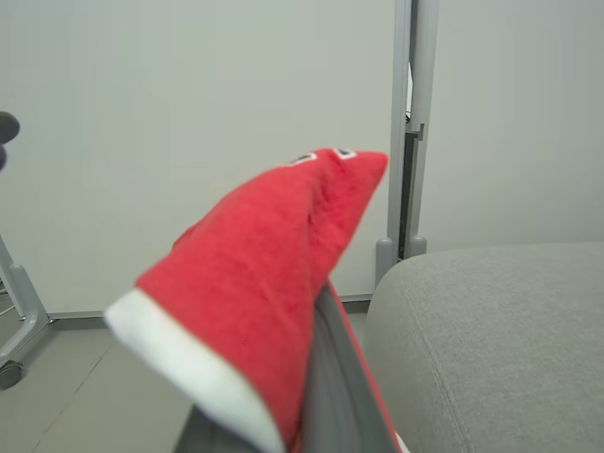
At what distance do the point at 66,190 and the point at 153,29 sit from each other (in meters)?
0.413

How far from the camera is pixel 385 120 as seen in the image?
0.645 meters

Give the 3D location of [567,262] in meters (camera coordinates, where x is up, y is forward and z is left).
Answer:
(-0.047, 0.403, -0.342)

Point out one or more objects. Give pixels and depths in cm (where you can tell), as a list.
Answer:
- seat (549, 326): 30.4 cm
- jersey (265, 270)

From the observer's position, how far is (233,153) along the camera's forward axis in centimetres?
66.4

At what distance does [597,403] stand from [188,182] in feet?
2.313

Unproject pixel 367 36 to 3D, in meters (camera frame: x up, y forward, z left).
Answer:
(0.358, 0.579, -0.121)

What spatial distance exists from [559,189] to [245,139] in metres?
0.715

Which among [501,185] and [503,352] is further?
[501,185]

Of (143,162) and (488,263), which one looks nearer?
(488,263)

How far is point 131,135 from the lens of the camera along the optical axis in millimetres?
641

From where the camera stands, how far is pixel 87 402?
0.657 m

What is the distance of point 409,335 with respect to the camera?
36.3cm

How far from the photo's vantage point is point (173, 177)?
26.86 inches

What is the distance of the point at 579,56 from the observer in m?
0.589

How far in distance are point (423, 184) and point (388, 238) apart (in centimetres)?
15.0

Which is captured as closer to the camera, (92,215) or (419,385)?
(419,385)

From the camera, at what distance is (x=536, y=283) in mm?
367
